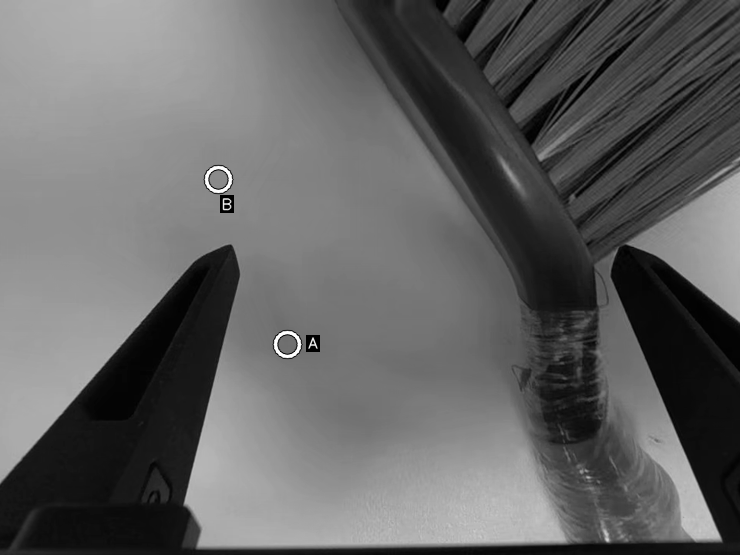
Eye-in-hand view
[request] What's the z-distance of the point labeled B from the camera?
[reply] About 6.0 in.
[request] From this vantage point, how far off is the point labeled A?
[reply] It's about 6.0 in away.
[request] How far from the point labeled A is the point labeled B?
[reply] 2.1 in or so.
